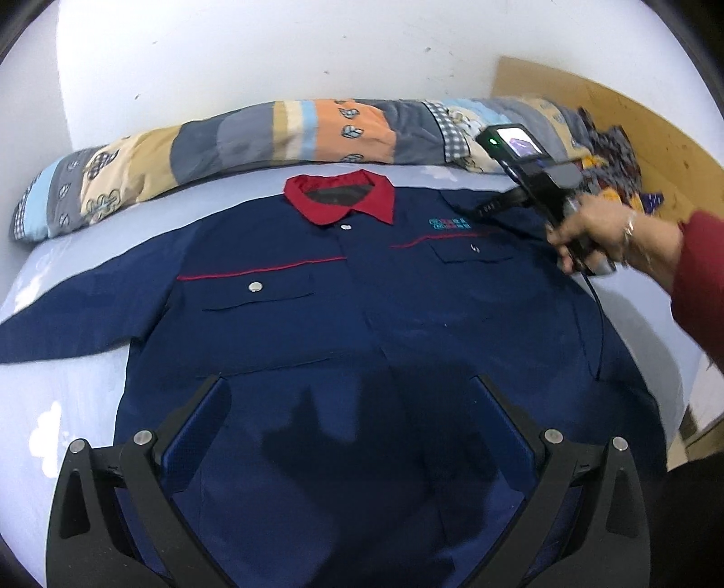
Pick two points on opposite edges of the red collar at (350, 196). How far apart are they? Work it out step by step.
Real size ≈ 16.9 cm
Opposite edges: (287, 198), (394, 196)
Apparent size = √((394 − 287)² + (198 − 196)²) = 107 px
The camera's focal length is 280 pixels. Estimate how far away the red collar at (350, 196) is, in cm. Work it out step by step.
Depth = focal length × real size / apparent size = 280 × 16.9 / 107 = 44.2 cm
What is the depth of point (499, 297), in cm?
27.8
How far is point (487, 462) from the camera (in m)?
0.164
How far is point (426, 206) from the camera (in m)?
0.417
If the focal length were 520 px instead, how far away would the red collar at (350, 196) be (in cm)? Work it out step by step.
Depth = focal length × real size / apparent size = 520 × 16.9 / 107 = 82.1 cm
